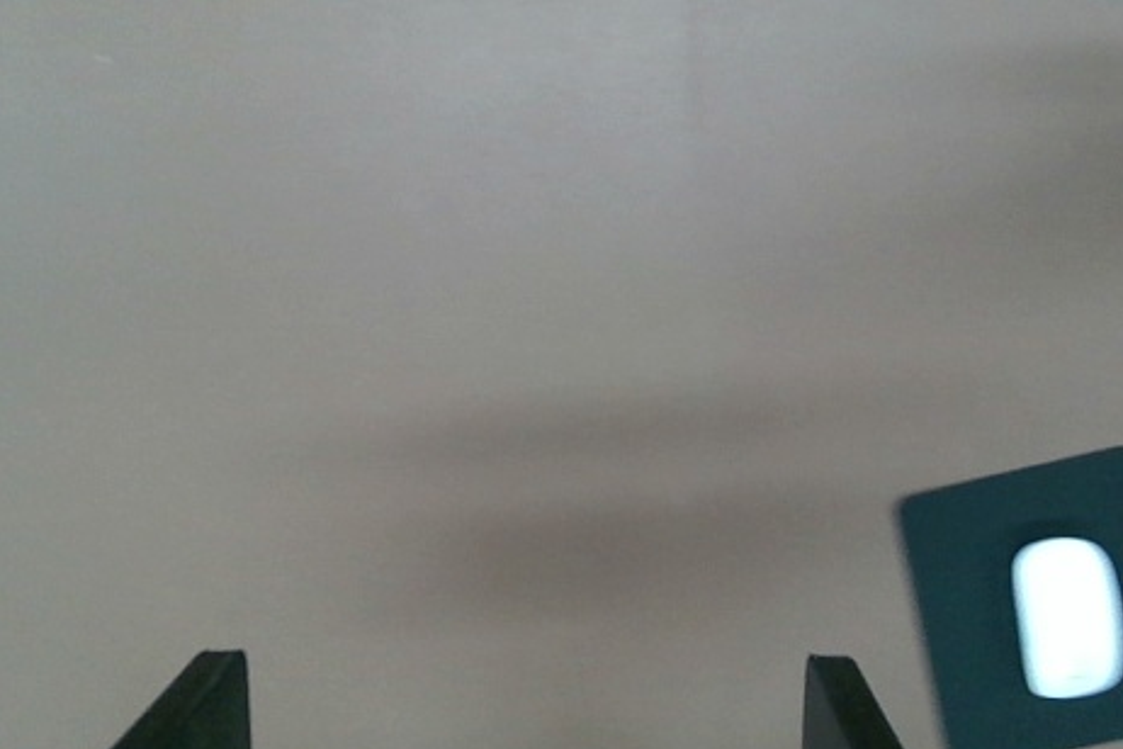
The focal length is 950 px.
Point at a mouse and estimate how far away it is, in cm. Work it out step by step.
Position in the image: (1070, 611)
Edge pixels: (1019, 624), (1120, 610)
Size in pixels = √((1120 - 1019)² + (624 - 610)²) = 102 px
Physical size ≈ 6.5 cm
Depth = focal length × physical size / size in pixels = 950 × 6.5 / 102 = 60.5 cm
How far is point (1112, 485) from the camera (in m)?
0.612
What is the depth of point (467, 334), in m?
0.615
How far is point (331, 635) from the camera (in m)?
0.648
